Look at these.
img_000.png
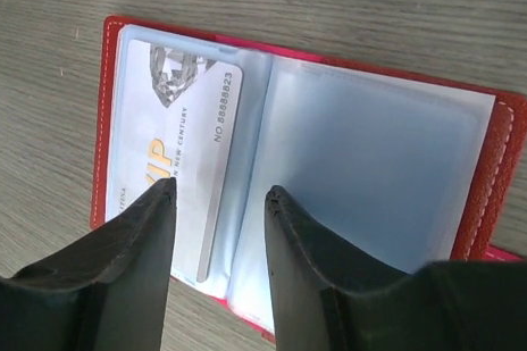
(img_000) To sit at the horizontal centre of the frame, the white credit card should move right.
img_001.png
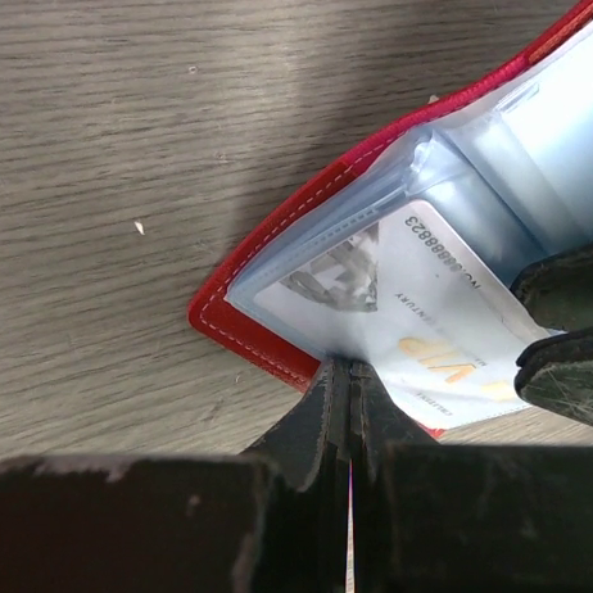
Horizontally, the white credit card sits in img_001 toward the right.
